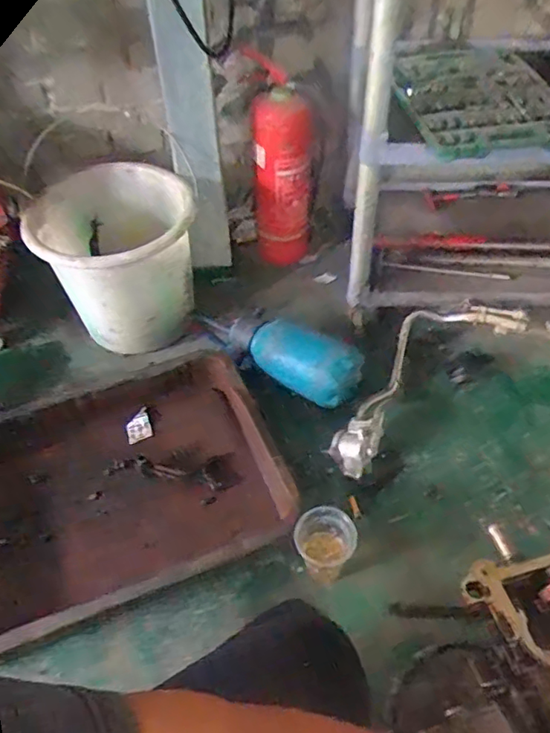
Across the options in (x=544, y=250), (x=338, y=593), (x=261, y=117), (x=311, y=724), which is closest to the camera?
(x=311, y=724)

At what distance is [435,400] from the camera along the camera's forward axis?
3.662 ft

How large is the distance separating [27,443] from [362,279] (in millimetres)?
713

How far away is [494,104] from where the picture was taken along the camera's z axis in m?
1.01

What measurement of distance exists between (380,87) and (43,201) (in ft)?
2.24

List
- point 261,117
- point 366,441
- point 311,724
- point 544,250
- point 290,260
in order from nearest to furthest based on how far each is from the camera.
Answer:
1. point 311,724
2. point 366,441
3. point 261,117
4. point 544,250
5. point 290,260

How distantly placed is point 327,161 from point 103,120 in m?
0.58

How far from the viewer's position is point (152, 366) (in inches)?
46.26

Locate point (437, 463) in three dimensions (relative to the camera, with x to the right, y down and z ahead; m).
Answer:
(0.296, 0.177, 1.028)

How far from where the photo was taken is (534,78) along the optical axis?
1.02 metres

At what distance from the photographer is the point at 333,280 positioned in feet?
4.40

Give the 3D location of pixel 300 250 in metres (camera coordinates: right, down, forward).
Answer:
(0.064, -0.286, 1.397)

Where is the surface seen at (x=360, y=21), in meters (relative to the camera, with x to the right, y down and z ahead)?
(0.176, -0.710, 1.160)

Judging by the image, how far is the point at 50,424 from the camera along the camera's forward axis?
995 millimetres

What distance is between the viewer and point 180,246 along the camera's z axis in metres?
1.02

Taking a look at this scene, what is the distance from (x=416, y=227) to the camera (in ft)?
4.70

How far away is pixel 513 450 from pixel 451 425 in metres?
0.12

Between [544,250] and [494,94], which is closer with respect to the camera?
[494,94]

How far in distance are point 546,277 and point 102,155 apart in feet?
3.16

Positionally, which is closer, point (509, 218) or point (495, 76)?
point (495, 76)

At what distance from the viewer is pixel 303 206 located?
1.32m

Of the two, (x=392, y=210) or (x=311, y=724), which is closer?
(x=311, y=724)

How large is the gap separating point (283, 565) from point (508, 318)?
2.180 feet
